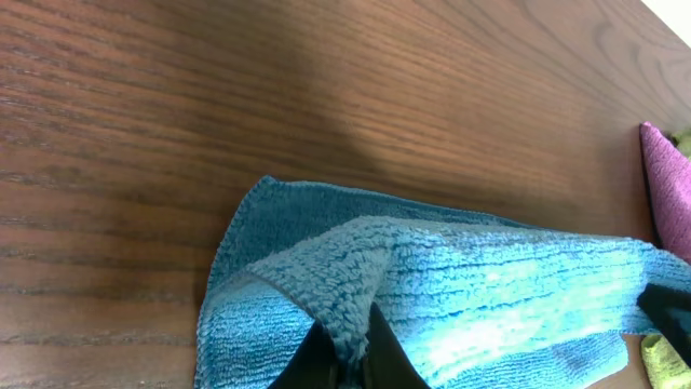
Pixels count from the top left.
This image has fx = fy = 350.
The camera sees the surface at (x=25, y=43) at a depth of 10.9 cm.
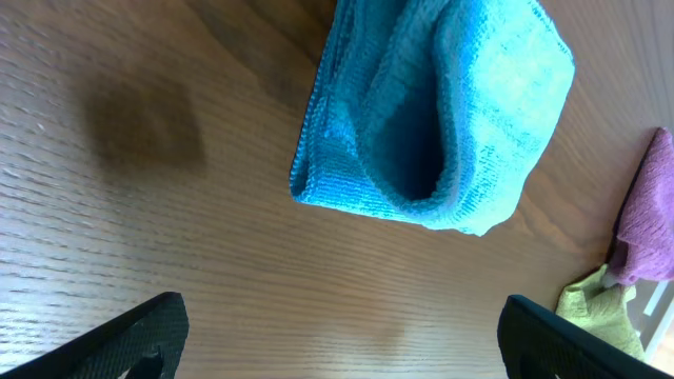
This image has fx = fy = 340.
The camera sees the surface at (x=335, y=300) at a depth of 20.2 cm.
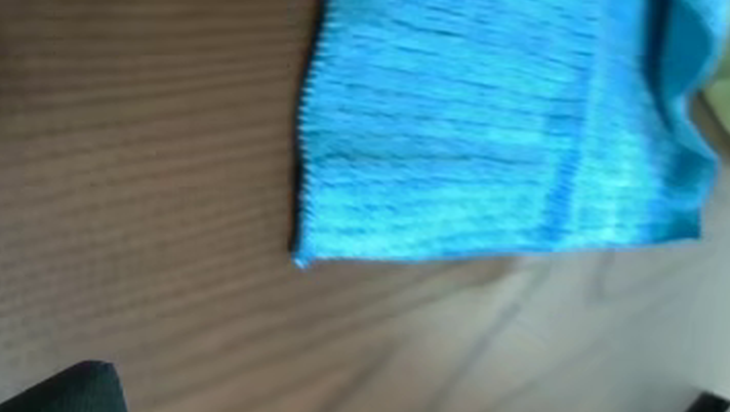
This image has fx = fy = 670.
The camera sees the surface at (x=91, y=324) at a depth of 16.8 cm.
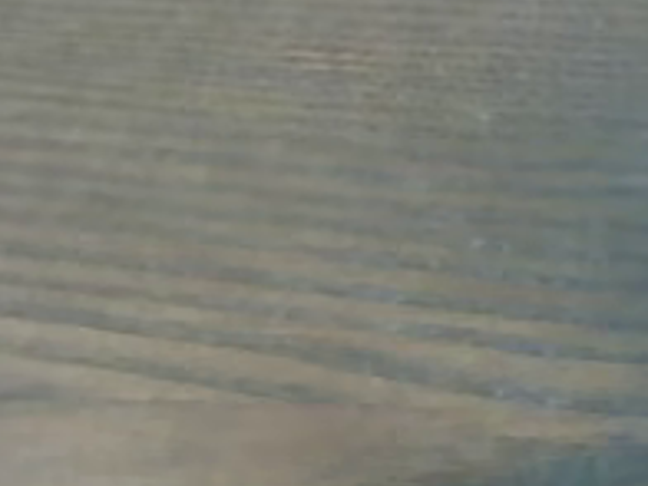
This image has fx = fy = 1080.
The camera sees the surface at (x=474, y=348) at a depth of 20.4 cm.
